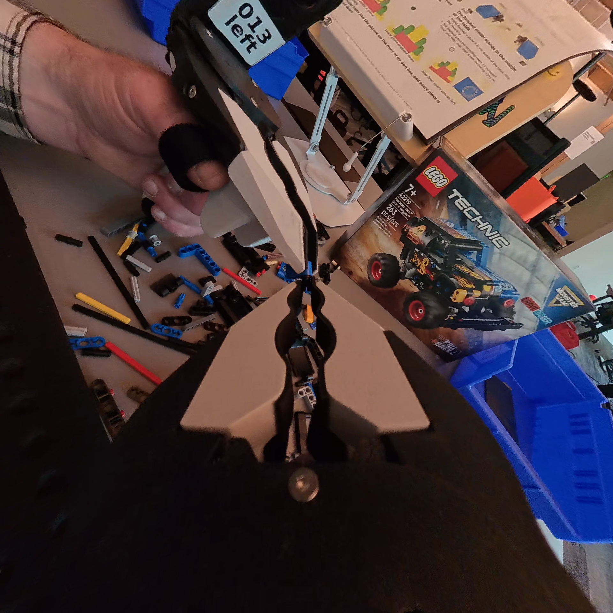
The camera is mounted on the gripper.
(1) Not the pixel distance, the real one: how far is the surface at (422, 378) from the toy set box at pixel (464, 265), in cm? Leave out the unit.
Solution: 30.0
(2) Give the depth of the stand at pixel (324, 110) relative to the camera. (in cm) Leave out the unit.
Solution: 45.4
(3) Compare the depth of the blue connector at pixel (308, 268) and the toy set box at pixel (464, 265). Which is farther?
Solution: toy set box
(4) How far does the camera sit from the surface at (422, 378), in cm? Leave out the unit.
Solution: 7.7
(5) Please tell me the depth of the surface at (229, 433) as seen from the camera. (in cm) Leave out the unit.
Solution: 6.2
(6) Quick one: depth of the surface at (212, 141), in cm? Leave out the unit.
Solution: 13.6
